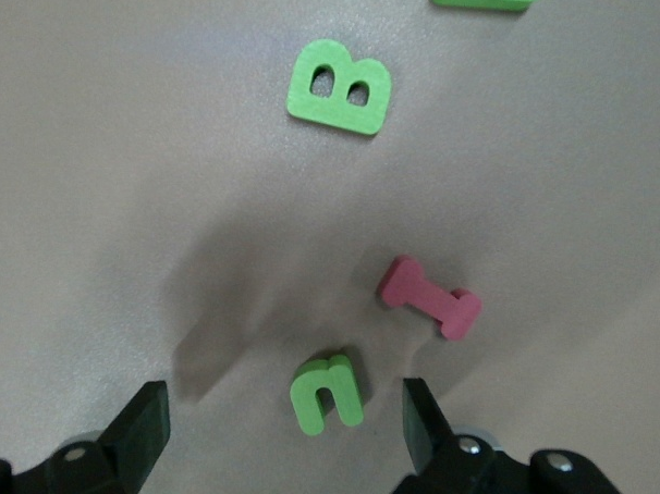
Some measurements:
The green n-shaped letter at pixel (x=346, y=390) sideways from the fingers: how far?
right: 22 millimeters

